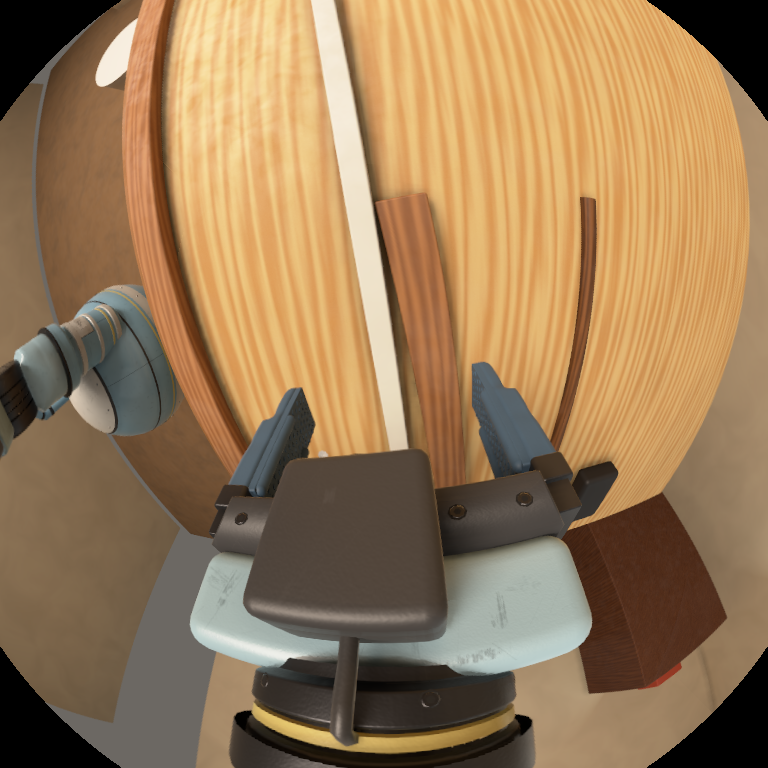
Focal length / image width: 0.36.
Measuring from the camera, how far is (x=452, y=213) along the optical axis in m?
0.285

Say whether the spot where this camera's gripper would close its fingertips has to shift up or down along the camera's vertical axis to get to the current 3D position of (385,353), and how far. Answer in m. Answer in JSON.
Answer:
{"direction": "up", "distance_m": 0.046}

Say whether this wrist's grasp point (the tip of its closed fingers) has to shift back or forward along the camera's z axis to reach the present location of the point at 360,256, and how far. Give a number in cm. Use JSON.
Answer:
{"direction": "forward", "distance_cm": 13.5}

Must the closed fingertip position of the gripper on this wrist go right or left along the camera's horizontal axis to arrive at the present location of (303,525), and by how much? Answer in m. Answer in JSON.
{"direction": "left", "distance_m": 0.016}

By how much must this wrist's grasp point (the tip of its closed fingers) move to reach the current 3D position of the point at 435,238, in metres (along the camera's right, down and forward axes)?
(0.056, -0.173, 0.129)

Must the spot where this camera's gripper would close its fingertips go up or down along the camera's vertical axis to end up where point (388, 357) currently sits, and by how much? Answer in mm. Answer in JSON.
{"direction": "up", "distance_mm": 41}

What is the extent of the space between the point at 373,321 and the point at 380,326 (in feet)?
0.035

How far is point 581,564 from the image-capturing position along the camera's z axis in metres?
1.201

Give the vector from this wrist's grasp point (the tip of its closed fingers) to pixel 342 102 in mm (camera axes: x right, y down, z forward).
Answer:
(-48, -317, 37)

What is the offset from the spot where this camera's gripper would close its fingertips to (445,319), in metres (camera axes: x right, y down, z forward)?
(0.074, -0.087, 0.178)

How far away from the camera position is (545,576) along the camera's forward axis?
0.042m

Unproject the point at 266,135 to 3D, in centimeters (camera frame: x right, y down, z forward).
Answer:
(-14.5, -30.7, 22.7)

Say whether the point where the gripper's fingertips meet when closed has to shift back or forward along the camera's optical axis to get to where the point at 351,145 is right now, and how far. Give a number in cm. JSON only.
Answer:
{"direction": "forward", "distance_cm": 6.7}

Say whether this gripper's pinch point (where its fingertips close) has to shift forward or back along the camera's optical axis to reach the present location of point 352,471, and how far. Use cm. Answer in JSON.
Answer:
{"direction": "back", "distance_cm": 10.6}

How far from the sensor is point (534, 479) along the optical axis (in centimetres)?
6.5

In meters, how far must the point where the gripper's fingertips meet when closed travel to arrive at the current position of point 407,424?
0.293

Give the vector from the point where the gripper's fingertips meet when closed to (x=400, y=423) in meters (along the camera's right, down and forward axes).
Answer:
(0.022, 0.052, 0.253)

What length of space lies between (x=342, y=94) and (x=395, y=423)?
444mm

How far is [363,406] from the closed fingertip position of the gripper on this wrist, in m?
0.272
